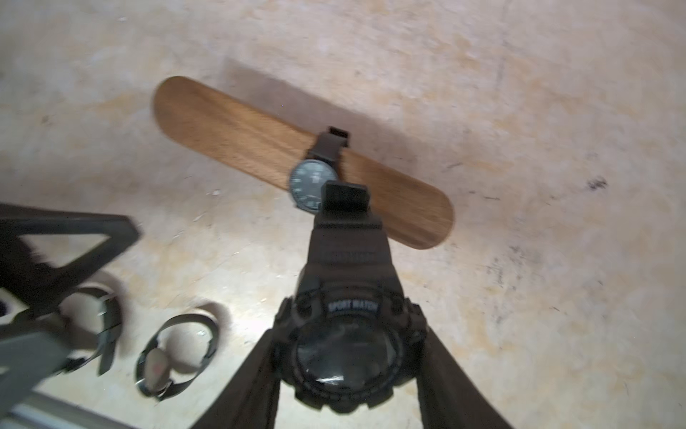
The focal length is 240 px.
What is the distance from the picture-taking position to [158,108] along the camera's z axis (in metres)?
0.19

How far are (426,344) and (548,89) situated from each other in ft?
1.13

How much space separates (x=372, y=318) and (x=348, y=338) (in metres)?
0.01

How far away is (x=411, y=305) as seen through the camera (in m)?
0.08

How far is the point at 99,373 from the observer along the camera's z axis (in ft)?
0.77

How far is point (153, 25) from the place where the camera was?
28.0cm

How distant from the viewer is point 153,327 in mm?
259

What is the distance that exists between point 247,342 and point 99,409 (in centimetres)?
16.4

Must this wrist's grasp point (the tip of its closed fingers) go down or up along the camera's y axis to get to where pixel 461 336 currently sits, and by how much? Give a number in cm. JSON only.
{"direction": "down", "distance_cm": 7.9}

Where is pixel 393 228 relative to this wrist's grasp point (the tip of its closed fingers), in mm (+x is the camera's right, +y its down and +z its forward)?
(38, -38, 93)

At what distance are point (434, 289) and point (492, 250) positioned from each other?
0.257ft

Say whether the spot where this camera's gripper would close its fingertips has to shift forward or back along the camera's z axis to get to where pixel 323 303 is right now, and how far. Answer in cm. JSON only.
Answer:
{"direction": "back", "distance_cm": 2.2}

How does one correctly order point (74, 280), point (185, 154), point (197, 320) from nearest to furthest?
point (74, 280) < point (197, 320) < point (185, 154)

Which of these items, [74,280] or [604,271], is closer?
[74,280]

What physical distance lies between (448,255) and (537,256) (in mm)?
101

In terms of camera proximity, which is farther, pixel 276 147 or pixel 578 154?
pixel 578 154

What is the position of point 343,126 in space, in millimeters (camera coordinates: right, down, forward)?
(-2, -91, 278)

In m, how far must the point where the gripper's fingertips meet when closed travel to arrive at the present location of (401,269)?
0.18

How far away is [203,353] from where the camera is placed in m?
0.26

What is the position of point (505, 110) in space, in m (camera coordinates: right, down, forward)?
(0.189, -0.110, 0.283)

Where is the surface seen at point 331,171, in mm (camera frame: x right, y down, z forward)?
(-10, -27, 176)

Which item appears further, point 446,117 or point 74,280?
point 446,117

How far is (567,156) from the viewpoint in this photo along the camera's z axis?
0.28m

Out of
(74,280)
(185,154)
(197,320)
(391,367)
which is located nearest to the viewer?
(391,367)

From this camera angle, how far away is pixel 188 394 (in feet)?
0.84

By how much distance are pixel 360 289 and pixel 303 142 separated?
0.14m

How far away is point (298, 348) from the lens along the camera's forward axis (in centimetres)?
7.9
